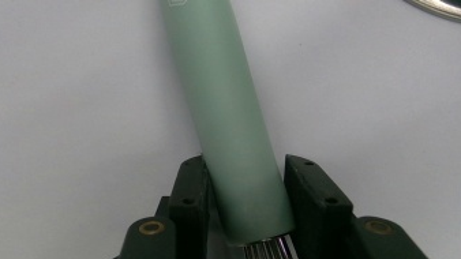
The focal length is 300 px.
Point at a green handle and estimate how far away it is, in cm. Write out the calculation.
Pixel: (199, 19)
Endpoints: (195, 125), (258, 106)
Size in the image = sqrt((258 - 195)^2 + (125 - 106)^2) = 66 px
Physical size: about 2.1 cm
Distance from the camera = focal length * physical size / size in the image = 300 * 2.1 / 66 = 9.5 cm
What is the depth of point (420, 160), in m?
0.118
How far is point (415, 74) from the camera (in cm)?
12.3
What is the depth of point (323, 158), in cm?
11.6
